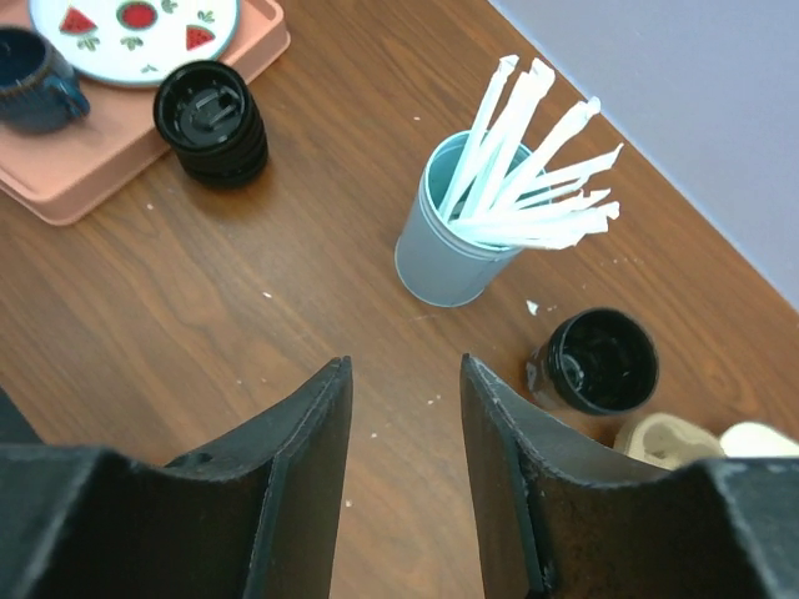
[INFO] distance from camera to the black cup near [594, 367] (centimetres): 47.4
[INFO] the black cup near [594, 367] breadth (centimetres): 11.2
[INFO] the pink tray near [59, 174] z-depth (centimetres): 47.1
